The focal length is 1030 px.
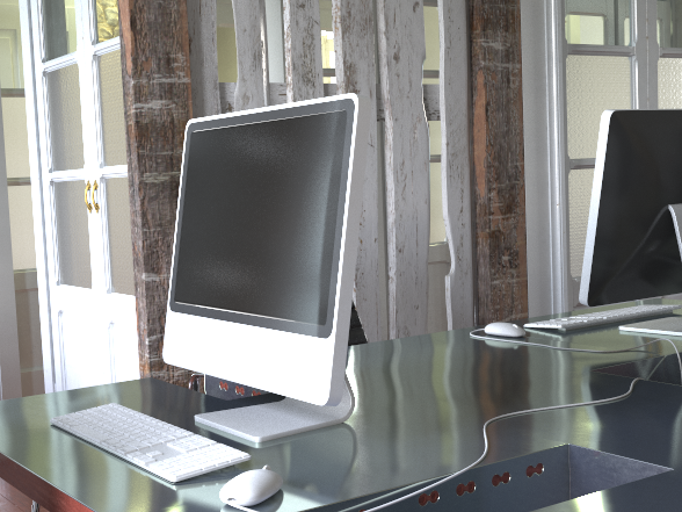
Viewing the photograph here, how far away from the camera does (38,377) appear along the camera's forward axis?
5.01 metres

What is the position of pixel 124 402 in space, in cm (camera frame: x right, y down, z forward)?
(-38, 26, 177)

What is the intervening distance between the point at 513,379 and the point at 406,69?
5.52 feet

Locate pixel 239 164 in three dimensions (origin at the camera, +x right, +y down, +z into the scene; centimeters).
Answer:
(-16, -14, 159)

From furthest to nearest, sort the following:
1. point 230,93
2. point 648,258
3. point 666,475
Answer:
1. point 230,93
2. point 648,258
3. point 666,475

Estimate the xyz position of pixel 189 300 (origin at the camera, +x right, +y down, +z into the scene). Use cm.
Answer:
(-25, 7, 168)

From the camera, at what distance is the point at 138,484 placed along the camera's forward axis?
1.27 m

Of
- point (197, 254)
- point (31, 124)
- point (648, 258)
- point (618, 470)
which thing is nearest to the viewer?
point (618, 470)

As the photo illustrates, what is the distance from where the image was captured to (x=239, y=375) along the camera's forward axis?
153cm

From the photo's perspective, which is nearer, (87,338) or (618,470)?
(618,470)

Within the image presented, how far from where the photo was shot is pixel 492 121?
3504 millimetres

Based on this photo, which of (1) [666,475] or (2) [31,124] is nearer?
(1) [666,475]

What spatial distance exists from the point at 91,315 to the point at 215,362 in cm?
230

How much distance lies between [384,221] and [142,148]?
2.65m

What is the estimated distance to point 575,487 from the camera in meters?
1.42

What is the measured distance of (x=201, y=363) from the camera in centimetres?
163

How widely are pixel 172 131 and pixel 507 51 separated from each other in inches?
51.4

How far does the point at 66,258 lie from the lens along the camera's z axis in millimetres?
3969

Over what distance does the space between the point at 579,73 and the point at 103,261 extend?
185 centimetres

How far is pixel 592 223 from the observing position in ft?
7.28

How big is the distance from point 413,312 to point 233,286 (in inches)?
73.4

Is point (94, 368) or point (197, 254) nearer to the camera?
point (197, 254)

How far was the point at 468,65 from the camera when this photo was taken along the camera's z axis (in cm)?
350
